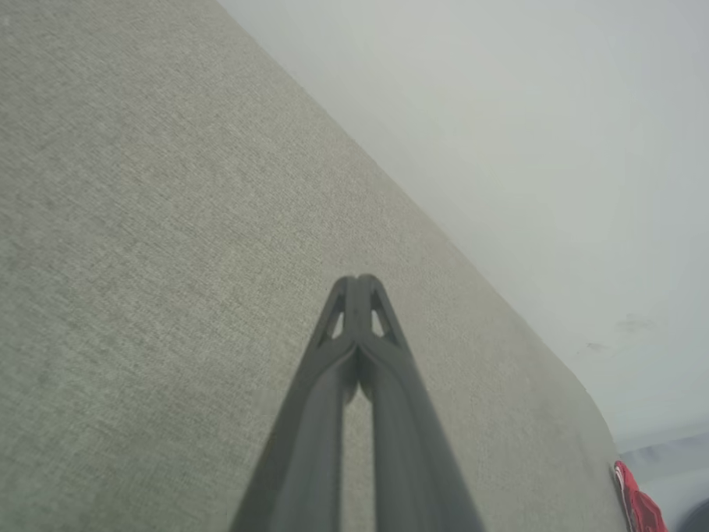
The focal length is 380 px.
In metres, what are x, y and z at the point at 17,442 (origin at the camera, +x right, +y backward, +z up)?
(-0.111, -0.126, -0.058)

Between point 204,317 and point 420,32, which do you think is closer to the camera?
point 204,317

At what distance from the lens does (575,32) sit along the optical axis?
1.596ft

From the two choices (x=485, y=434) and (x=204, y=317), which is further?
(x=485, y=434)

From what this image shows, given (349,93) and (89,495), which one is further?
(349,93)

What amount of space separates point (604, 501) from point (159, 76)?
0.58 m

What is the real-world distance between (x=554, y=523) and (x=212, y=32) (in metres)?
0.51

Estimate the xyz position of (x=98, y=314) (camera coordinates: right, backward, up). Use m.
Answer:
(-0.103, -0.156, -0.020)

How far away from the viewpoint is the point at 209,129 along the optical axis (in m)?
0.25

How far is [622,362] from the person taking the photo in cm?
84.1

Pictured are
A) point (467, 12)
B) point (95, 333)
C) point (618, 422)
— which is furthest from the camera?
point (618, 422)

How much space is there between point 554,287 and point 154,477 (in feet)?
2.55

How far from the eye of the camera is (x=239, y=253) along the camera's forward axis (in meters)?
0.22

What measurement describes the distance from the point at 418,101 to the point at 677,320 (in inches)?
27.79

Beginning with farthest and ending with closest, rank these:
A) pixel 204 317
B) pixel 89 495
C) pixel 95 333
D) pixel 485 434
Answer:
pixel 485 434, pixel 204 317, pixel 95 333, pixel 89 495

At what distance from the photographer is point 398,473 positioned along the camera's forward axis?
59 millimetres

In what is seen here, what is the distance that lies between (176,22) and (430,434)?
34.4 cm

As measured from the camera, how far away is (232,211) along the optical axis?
228mm

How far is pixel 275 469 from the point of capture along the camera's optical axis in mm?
60

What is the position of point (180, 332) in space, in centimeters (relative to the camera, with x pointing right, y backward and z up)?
(-7.8, -17.5, -3.0)

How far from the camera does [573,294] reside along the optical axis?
0.76 meters

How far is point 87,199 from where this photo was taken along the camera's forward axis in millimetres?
173

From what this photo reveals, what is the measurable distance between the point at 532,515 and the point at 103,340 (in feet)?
1.07
